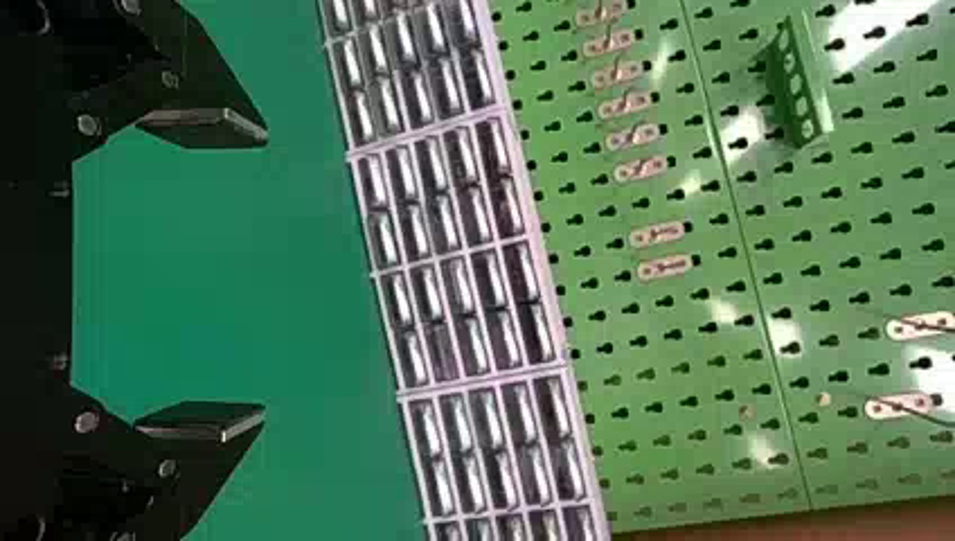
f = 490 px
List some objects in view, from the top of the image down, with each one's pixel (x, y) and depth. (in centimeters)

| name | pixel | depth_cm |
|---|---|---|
| green terminal block | [802, 109] | 63.0 |
| green perforated board | [728, 287] | 69.3 |
| white grid tray | [487, 397] | 61.0 |

